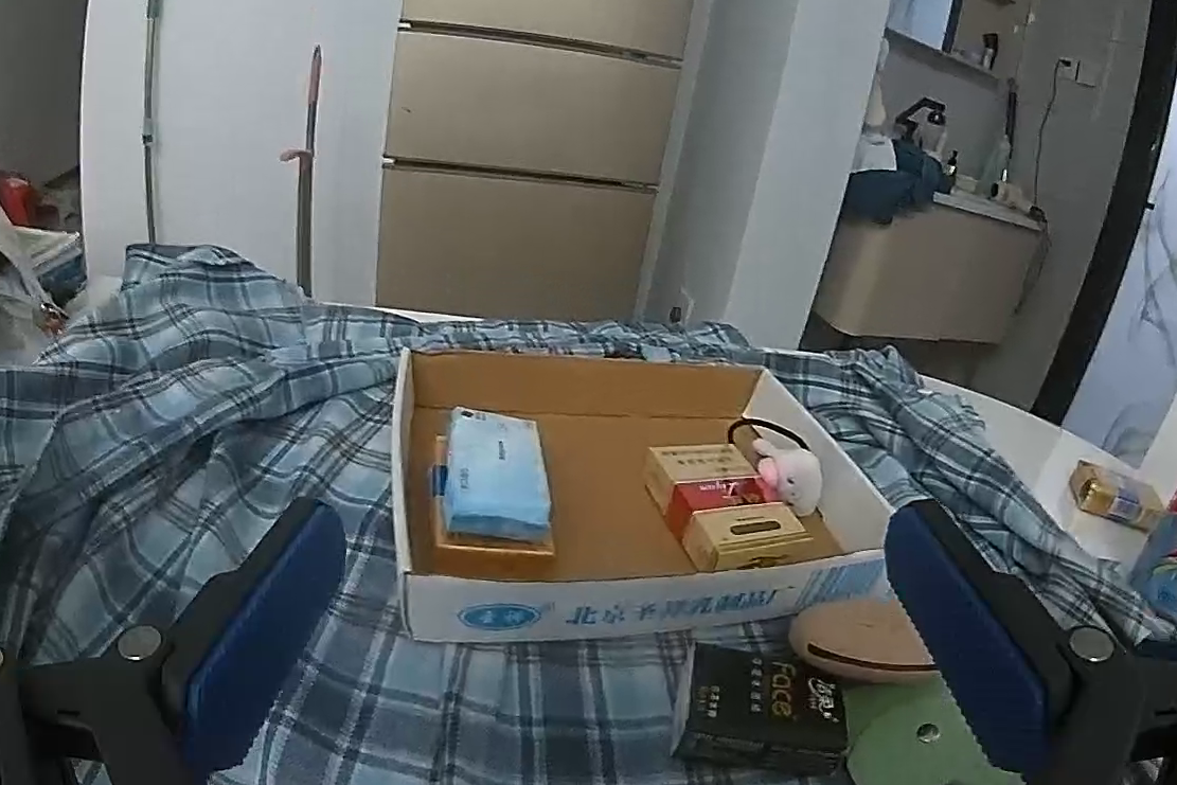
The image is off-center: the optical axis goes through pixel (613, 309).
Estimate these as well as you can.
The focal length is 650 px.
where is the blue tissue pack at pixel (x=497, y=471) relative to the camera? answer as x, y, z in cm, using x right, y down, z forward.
(-5.1, 6.7, 26.7)
